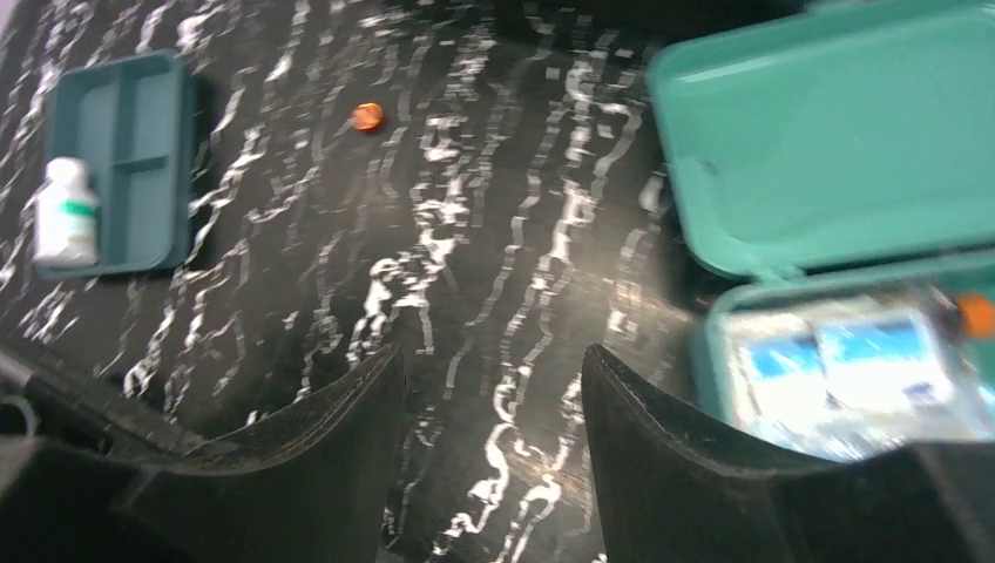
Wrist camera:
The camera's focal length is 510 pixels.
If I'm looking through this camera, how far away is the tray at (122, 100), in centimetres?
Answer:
About 51.3 centimetres.
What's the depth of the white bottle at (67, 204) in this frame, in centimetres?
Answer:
48.0 centimetres from the camera.
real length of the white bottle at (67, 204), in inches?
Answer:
close to 4.3 inches
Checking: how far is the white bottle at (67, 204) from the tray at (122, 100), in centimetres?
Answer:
About 12.0 centimetres, straight-line.
